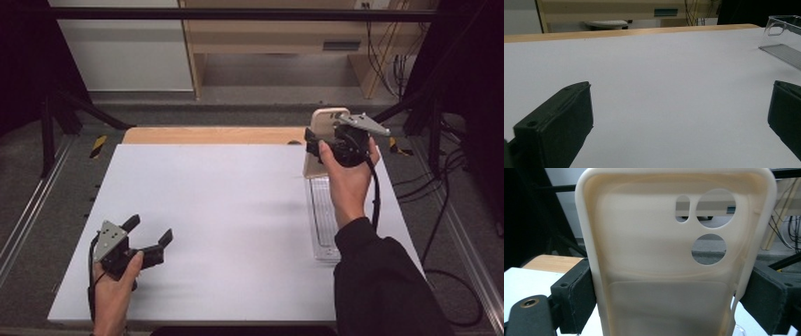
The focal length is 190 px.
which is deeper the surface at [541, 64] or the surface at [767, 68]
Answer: It's the surface at [767, 68].
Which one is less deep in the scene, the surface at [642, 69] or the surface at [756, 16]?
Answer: That's the surface at [642, 69].
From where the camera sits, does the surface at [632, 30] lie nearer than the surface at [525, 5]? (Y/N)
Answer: Y
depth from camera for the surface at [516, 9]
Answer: The camera is 115.5cm from the surface at [516, 9].
